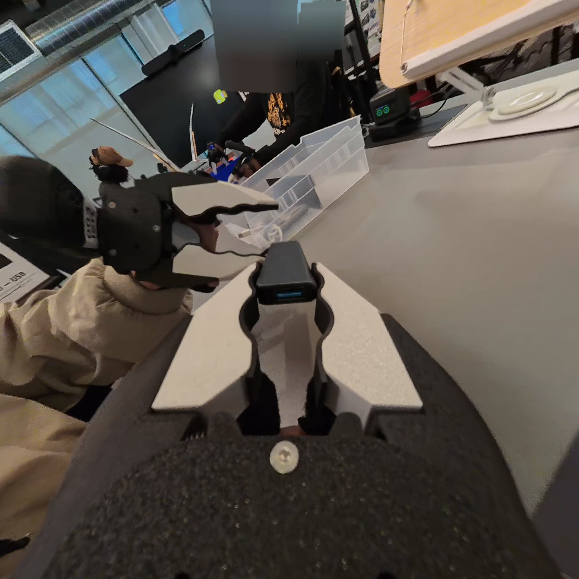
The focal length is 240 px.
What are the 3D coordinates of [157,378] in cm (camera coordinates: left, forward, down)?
(3.8, 7.0, 2.5)

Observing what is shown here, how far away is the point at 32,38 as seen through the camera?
290.9 cm

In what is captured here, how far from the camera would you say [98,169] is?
7.305 ft

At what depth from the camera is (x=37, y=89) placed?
140.06 inches

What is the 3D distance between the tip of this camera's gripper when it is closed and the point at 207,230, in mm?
134

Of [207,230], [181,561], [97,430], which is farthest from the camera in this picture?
[207,230]

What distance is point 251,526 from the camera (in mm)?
41

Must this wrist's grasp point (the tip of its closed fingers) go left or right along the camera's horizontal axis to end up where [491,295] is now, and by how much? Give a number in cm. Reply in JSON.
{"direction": "right", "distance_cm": 16.5}

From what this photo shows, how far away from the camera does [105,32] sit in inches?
142.45

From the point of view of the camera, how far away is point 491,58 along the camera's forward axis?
225.5 centimetres

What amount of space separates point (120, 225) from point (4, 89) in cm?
496.2

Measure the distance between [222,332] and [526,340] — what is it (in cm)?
20.1

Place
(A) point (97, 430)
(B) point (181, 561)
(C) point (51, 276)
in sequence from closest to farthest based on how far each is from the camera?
(B) point (181, 561) → (A) point (97, 430) → (C) point (51, 276)

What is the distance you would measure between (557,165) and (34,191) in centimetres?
44.7

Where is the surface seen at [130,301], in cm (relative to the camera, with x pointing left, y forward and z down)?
(18.4, 28.1, 1.3)

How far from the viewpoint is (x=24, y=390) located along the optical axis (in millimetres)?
312

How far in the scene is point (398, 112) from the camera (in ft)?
1.82

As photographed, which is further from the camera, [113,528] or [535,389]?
[535,389]

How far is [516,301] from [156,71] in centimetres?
422.9

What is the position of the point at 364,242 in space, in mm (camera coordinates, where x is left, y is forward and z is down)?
(-105, 340, -65)

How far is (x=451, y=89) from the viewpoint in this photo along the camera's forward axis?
2376 millimetres

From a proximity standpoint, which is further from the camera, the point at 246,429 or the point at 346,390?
the point at 246,429

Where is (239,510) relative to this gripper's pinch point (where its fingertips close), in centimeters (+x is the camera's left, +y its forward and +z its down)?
(0.8, -11.0, 5.4)

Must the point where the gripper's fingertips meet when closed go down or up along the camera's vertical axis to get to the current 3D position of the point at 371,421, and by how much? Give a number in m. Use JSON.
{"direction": "down", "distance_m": 0.050}

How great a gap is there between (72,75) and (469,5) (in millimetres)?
5640

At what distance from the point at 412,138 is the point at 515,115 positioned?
0.18 meters

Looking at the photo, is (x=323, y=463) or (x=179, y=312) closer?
(x=323, y=463)
